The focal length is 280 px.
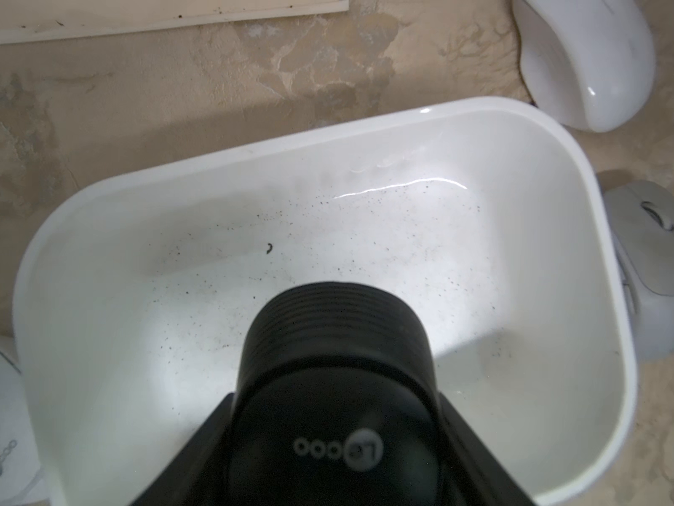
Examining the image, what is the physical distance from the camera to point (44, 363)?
0.11 metres

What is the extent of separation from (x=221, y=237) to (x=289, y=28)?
126 millimetres

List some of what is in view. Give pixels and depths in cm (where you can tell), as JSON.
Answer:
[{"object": "shallow white plastic storage box", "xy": [295, 166]}, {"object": "rounded black plastic mouse", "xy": [335, 351], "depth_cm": 6.8}]

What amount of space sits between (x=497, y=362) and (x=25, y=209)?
297 millimetres

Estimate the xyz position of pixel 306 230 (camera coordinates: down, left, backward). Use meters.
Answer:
(-0.013, 0.018, -0.170)

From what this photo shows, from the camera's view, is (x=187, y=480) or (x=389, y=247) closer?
(x=187, y=480)

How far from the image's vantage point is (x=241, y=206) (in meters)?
0.17

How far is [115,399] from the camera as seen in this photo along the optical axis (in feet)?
0.44

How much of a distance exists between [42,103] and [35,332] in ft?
0.45

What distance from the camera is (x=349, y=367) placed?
6.8 cm

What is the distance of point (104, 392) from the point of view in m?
0.13

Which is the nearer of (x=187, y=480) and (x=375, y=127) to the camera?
(x=187, y=480)

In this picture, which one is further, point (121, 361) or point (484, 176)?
point (484, 176)

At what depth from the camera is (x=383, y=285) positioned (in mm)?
175

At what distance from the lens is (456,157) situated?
162mm

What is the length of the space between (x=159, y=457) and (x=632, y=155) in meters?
0.34

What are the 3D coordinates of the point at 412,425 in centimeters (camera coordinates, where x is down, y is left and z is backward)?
(3.8, -1.8, -6.8)

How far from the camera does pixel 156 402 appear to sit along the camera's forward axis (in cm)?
15.7
